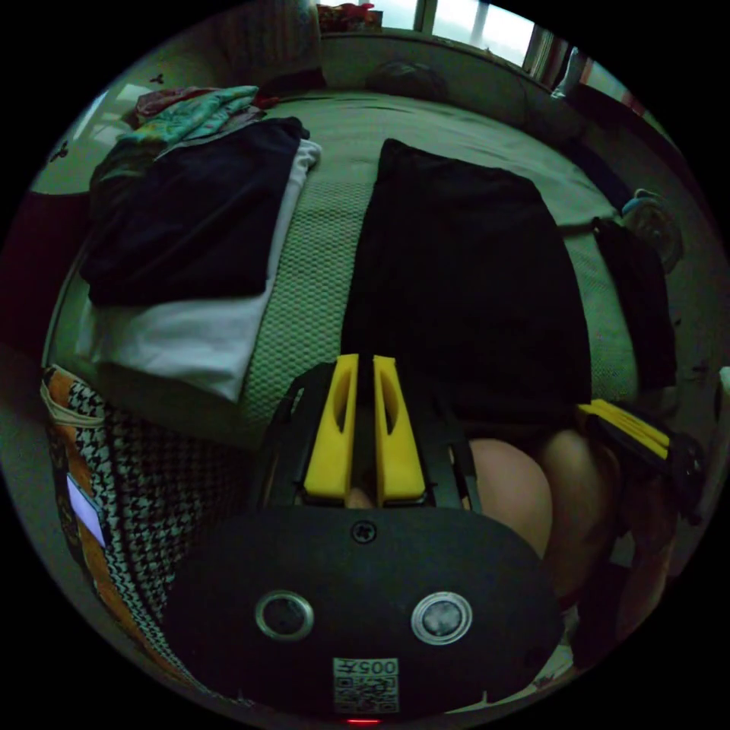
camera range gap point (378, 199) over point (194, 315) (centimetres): 6.1
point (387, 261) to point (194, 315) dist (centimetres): 27.6
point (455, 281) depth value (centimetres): 26.8
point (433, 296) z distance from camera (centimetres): 26.5
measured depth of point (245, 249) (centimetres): 23.3
